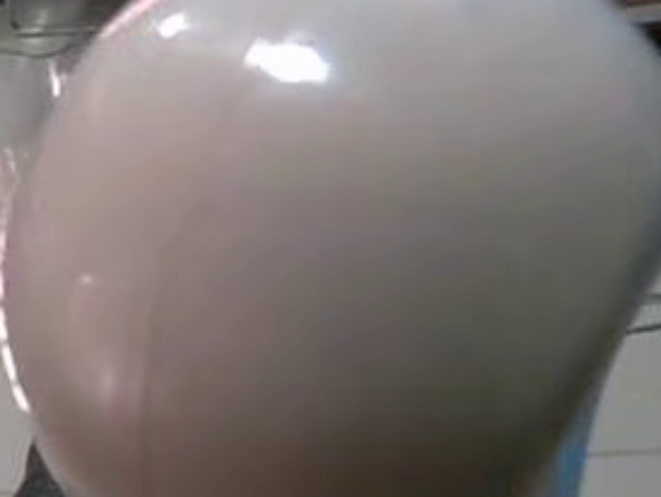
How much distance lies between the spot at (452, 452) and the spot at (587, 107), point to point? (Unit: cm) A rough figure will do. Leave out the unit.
2
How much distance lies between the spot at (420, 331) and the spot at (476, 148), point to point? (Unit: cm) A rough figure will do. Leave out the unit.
1
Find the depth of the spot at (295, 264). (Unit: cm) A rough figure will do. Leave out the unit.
5
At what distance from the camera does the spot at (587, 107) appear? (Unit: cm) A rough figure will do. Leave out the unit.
5
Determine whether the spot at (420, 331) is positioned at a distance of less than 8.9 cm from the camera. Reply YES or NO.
YES
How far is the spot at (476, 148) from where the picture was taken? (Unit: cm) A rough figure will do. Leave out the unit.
5
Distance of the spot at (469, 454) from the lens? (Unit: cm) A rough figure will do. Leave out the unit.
5
